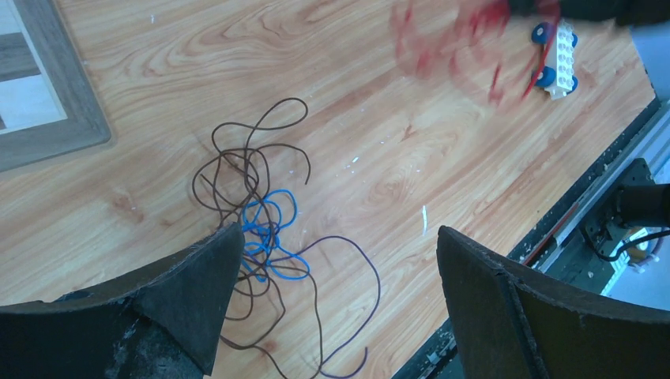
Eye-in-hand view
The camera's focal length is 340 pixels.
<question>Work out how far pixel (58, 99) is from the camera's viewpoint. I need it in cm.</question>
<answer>approximately 23.6 centimetres</answer>
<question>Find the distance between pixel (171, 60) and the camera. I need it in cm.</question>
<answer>approximately 29.0 centimetres</answer>
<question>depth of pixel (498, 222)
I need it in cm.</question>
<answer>approximately 43.1 centimetres</answer>
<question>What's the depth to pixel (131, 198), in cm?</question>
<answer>approximately 27.2 centimetres</answer>
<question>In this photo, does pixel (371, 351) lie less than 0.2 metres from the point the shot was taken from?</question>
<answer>nope</answer>
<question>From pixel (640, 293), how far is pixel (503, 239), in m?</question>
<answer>approximately 0.305 metres</answer>
